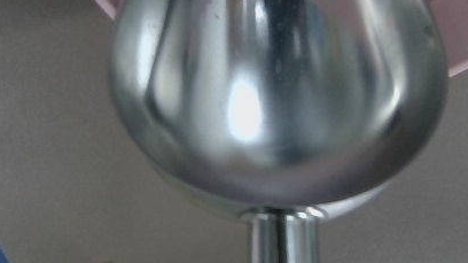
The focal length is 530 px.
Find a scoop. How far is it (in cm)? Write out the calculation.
Pixel: (280, 103)
Edges: (139, 144), (422, 144)
Span in pixels = 422 - 139 = 283 px
Actual span ≈ 8.0 cm
Distance = focal length * actual span / span in pixels = 530 * 8.0 / 283 = 15.0 cm
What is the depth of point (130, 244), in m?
0.34
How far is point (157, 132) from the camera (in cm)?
14.5
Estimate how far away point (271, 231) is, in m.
0.13
